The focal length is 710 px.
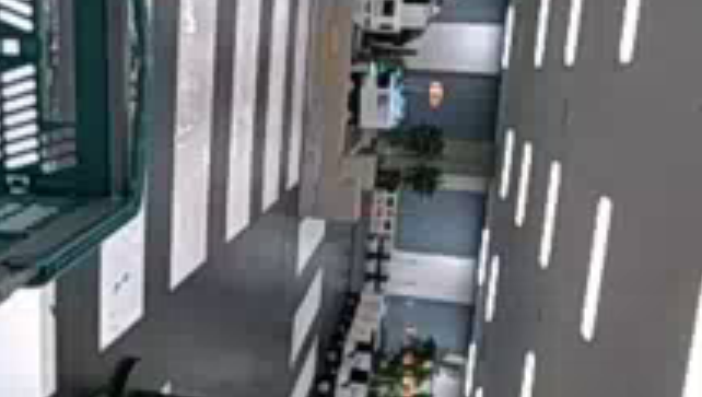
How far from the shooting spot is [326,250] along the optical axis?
9129 millimetres

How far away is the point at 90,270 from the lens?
7.831 ft

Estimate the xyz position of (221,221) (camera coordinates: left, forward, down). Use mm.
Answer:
(745, 4013, 130)

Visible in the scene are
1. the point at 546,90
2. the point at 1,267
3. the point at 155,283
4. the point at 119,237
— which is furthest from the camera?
the point at 546,90

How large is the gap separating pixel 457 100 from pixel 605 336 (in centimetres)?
850.9

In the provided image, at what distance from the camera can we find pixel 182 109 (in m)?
3.18

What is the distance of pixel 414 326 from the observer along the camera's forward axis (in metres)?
14.54

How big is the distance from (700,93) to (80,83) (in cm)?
476.9

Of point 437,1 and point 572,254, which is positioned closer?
point 572,254

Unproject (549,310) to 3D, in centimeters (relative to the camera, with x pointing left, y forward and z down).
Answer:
(-214.9, 819.0, 122.6)

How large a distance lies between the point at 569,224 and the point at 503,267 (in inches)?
171.69

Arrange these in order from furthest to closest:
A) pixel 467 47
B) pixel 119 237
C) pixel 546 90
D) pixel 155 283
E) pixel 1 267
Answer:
pixel 467 47, pixel 546 90, pixel 155 283, pixel 119 237, pixel 1 267

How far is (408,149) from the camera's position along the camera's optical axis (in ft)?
46.59

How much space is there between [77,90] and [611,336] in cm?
595.0

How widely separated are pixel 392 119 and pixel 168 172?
22.478 feet

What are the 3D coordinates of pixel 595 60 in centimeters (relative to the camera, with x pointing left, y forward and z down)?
(-234.4, 724.0, -134.7)

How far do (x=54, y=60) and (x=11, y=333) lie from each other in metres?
0.28

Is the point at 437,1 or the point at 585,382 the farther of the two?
the point at 437,1

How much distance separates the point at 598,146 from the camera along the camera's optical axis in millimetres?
6842

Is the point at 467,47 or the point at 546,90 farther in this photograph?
the point at 467,47

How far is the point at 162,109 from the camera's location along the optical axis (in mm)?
2924

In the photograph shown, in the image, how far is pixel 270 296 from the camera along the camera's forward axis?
18.893ft

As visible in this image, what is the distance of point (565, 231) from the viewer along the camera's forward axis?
790.6cm
